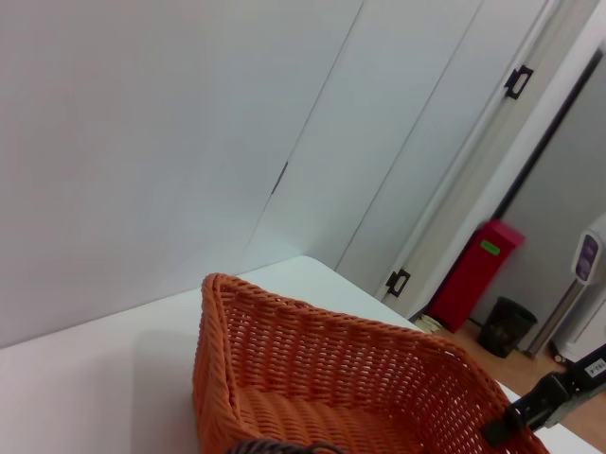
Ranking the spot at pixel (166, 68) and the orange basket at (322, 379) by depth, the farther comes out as the orange basket at (322, 379).
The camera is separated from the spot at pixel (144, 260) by 56.2cm.
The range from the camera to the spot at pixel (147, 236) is 54.5cm.
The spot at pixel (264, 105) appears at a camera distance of 57.8cm.
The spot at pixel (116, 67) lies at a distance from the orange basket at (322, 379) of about 32.5cm.
